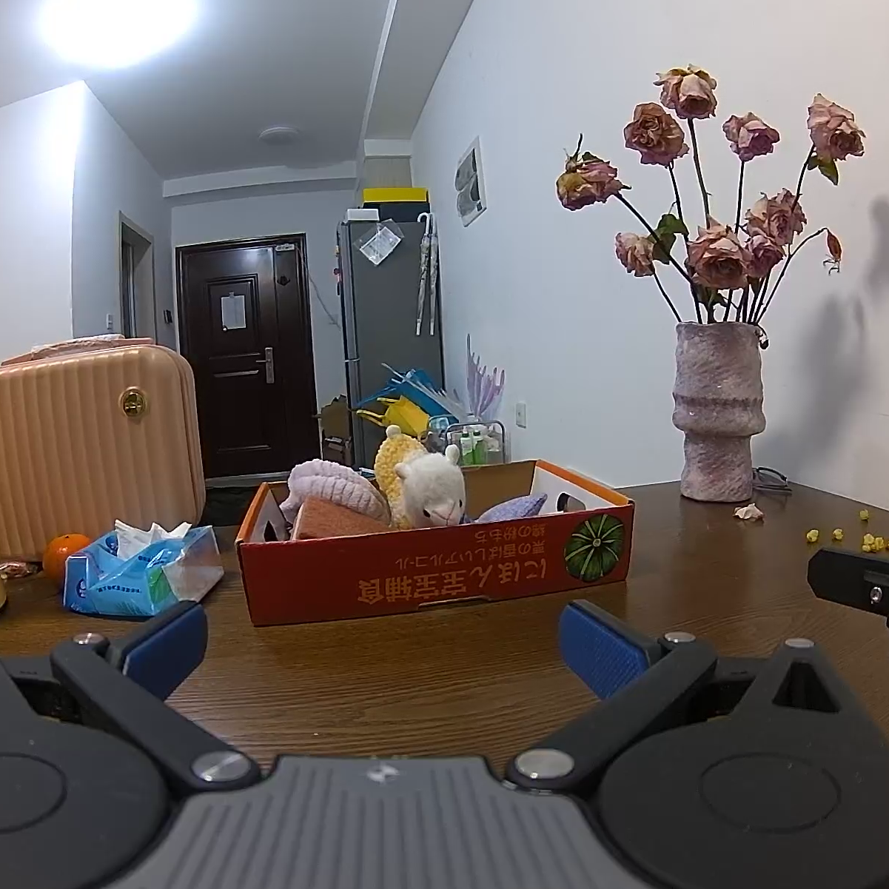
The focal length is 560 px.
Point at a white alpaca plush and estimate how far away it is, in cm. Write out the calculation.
Position in the image: (431, 480)
Opposite edges: (425, 453), (442, 526)
Span in pixels = sqrt((442 - 425)^2 + (526 - 453)^2) = 75 px
Real span ≈ 5.8 cm
Depth = focal length * real span / span in pixels = 560 * 5.8 / 75 = 43.3 cm
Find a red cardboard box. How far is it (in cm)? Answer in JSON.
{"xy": [579, 541], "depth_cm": 43.7}
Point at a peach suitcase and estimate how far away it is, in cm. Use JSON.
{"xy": [85, 434], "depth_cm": 53.3}
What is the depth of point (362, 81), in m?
2.793
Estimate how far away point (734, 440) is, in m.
0.630
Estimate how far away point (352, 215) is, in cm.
299.9
